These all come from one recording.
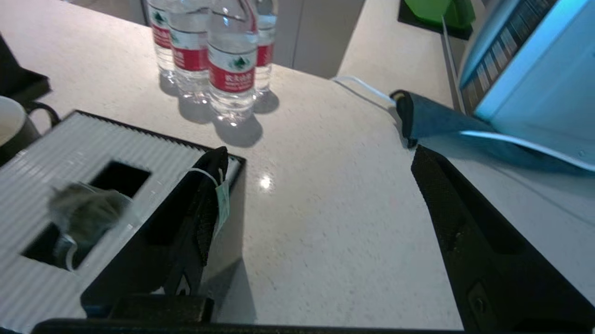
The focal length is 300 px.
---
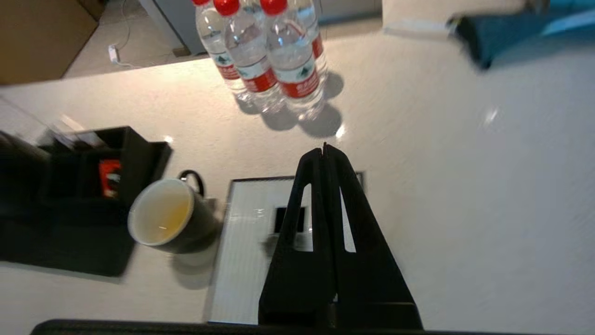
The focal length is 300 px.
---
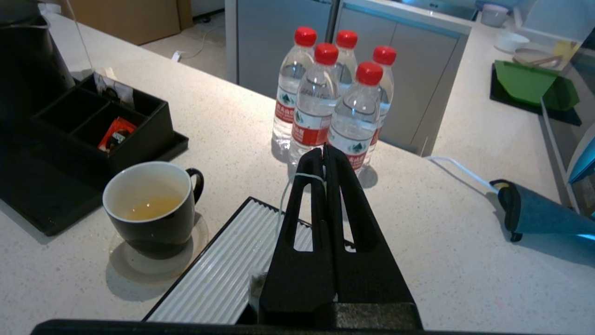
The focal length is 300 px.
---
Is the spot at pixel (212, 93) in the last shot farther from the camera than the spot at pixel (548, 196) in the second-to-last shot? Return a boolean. true
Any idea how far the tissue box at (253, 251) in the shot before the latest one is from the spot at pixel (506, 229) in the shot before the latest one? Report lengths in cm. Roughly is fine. 30 cm
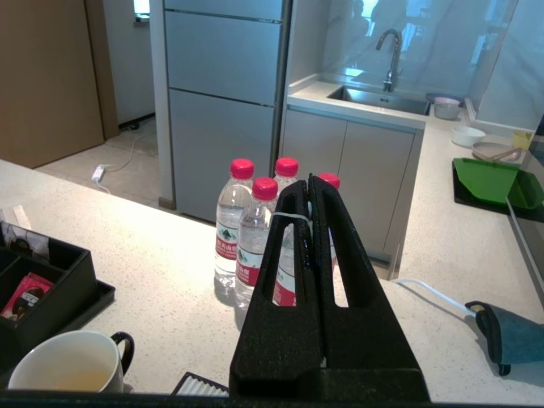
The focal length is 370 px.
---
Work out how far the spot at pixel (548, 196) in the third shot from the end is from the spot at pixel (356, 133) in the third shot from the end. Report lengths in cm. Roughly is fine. 25 cm
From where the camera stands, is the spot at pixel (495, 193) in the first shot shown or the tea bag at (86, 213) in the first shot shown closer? the tea bag at (86, 213) in the first shot shown
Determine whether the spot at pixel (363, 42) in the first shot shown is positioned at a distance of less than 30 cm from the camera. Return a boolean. false
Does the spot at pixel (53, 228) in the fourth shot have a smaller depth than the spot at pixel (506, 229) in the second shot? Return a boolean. false
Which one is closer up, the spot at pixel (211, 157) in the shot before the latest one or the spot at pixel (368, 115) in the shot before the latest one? the spot at pixel (368, 115) in the shot before the latest one
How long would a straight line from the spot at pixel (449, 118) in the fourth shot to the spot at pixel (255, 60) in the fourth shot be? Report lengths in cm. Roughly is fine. 85 cm
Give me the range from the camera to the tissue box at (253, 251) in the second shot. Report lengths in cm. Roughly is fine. 26 cm
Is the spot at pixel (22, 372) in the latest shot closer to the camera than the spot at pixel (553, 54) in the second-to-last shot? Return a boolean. true
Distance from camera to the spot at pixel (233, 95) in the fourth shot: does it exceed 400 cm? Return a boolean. false
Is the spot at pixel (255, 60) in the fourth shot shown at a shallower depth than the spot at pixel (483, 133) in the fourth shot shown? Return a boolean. false
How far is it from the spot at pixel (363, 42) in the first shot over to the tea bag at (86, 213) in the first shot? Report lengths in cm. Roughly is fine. 64 cm
